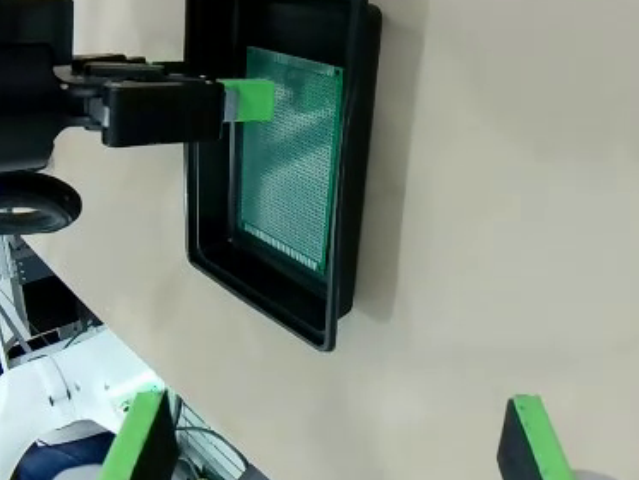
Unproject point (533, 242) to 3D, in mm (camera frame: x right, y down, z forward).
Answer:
(91, 1, 250)

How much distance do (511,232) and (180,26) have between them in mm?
275

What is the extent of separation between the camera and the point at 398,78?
11.09 inches

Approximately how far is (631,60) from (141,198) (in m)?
0.42

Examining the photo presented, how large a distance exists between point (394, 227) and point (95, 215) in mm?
404

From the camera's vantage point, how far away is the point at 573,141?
224 millimetres

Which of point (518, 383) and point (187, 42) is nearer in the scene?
point (518, 383)

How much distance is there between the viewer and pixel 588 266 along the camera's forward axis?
233 millimetres

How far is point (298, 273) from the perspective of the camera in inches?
14.60

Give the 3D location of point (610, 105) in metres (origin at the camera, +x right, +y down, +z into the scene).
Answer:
(0.109, -0.050, 0.209)

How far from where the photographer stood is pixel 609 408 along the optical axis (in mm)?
239

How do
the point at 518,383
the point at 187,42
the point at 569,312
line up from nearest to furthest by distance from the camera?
the point at 569,312, the point at 518,383, the point at 187,42

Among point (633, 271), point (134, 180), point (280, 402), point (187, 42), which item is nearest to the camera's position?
point (633, 271)

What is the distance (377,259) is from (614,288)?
13.0 cm

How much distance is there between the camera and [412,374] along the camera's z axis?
325 mm

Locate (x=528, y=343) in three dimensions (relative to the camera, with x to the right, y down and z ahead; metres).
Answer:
(0.094, 0.047, 0.264)

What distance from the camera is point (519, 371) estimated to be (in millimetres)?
271

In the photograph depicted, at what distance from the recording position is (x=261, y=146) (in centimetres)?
37.0

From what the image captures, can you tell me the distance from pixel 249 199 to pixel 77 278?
40.6cm

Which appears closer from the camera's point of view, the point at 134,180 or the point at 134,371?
the point at 134,180

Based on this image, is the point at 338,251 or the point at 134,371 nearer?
the point at 338,251

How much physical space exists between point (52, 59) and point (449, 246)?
211 mm

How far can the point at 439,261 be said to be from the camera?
0.29 m
